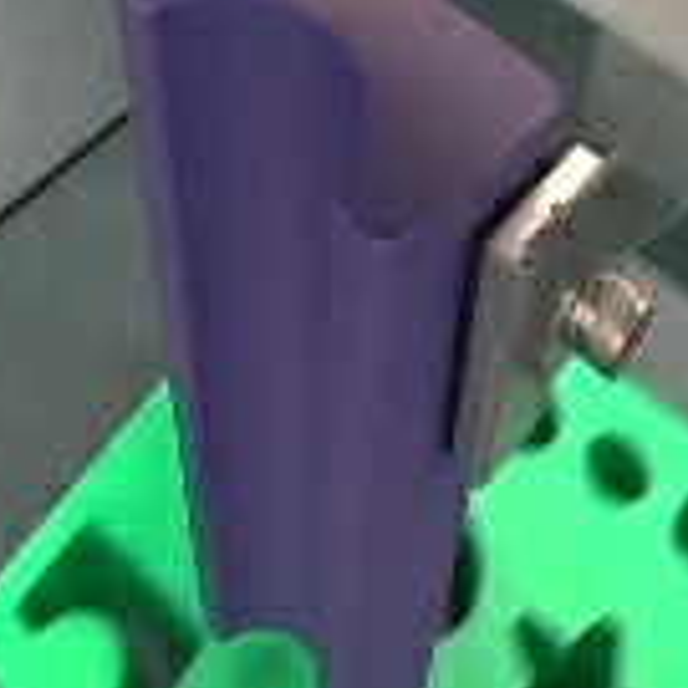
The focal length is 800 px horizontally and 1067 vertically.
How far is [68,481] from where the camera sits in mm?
362

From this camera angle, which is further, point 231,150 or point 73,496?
point 73,496

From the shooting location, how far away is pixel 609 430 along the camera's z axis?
329 mm

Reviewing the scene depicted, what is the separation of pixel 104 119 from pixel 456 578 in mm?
301

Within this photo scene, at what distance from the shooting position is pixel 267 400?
17.8cm

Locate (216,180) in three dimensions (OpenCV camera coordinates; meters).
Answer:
(-0.024, -0.023, 0.151)

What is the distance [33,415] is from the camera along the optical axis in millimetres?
380

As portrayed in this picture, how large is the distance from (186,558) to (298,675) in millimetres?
55

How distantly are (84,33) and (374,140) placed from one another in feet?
1.366

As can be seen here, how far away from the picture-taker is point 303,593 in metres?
0.206

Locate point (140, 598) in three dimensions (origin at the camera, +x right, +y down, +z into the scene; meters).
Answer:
(-0.080, 0.075, 0.305)

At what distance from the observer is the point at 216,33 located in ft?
0.440

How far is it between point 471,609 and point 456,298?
0.689ft

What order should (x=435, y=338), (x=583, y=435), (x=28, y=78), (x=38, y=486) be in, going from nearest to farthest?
(x=435, y=338) → (x=583, y=435) → (x=38, y=486) → (x=28, y=78)

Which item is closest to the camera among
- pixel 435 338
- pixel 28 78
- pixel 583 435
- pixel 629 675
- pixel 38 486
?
pixel 435 338

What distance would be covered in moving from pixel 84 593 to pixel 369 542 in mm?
209

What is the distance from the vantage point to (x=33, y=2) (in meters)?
0.465

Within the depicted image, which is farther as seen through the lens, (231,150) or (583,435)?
(583,435)

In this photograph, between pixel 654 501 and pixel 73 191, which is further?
pixel 73 191

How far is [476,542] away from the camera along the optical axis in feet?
0.987

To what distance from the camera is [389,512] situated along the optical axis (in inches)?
5.47

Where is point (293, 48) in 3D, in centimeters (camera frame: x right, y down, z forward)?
(-0.8, -3.6, 13.3)
